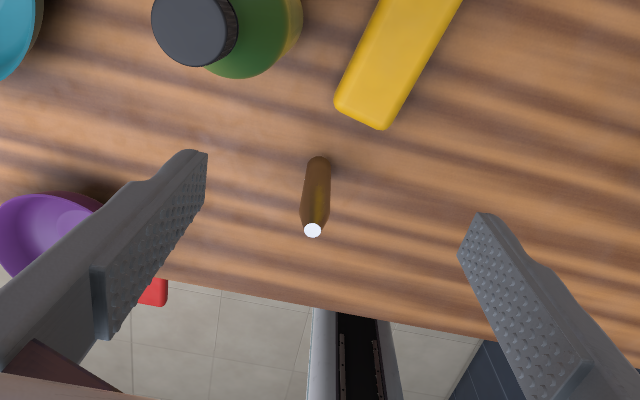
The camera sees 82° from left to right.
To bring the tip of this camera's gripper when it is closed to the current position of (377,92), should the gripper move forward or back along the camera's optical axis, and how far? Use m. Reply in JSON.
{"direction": "forward", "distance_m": 0.151}

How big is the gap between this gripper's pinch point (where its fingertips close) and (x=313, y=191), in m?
0.143

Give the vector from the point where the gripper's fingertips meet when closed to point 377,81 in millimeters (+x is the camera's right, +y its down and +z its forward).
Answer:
(38, -97, 147)

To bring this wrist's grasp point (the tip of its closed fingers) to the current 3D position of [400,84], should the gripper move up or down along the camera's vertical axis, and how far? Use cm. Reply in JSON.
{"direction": "up", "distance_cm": 9.5}

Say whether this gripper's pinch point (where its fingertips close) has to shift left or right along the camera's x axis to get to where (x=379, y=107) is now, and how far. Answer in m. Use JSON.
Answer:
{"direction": "right", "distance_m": 0.041}

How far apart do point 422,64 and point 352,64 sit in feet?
0.178

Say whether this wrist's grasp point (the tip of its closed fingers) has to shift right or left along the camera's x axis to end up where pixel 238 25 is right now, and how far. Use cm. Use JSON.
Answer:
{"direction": "left", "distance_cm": 4.2}

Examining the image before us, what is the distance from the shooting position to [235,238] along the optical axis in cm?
40.3

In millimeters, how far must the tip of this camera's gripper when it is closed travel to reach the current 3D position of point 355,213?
240

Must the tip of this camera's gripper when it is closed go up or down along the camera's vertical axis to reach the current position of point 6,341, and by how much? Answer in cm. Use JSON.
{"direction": "down", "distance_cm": 1.9}

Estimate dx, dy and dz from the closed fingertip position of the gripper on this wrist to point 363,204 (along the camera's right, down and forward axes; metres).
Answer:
(0.037, 0.002, 0.232)

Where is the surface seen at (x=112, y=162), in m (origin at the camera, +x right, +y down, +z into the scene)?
(-0.206, -0.037, 0.367)

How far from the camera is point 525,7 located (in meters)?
0.292

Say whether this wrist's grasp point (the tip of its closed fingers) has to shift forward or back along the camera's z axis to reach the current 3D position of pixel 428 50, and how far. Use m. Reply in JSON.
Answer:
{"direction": "forward", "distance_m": 0.136}

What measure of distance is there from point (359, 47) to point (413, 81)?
0.166 ft

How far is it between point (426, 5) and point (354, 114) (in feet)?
0.307

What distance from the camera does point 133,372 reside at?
74.99 inches

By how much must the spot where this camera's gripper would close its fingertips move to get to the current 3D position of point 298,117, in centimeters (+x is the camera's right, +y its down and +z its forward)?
(-2.7, -7.9, 19.3)

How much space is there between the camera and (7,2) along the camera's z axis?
297 millimetres

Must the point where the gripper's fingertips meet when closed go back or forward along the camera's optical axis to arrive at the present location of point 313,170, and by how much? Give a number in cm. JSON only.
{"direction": "forward", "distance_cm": 18.0}
